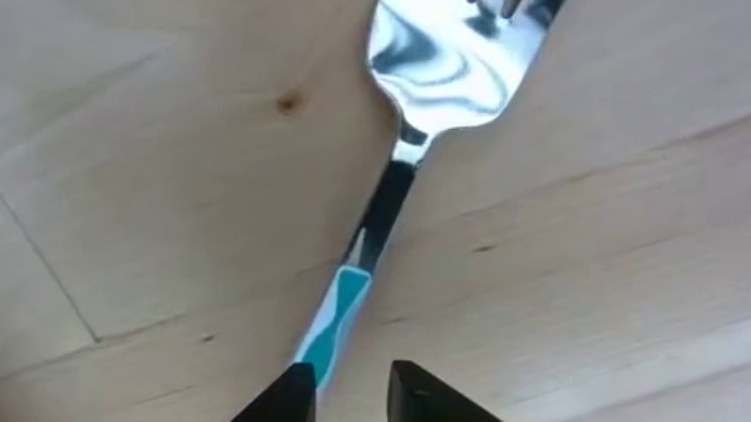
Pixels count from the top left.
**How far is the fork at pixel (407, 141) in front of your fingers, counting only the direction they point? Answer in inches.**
Roughly 0.4 inches.

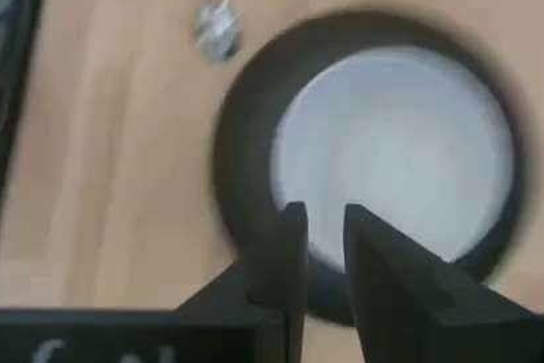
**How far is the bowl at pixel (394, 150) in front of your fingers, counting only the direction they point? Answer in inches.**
Roughly 8.6 inches.

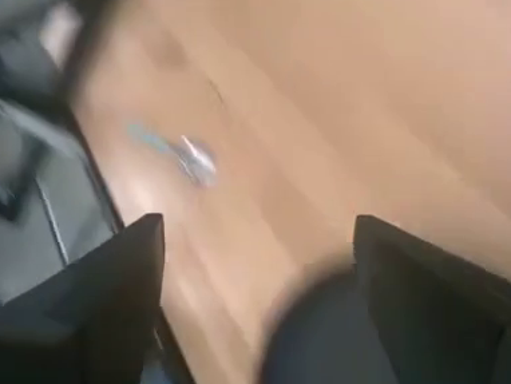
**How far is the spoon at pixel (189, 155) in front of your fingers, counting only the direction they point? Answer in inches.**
Roughly 13.4 inches.

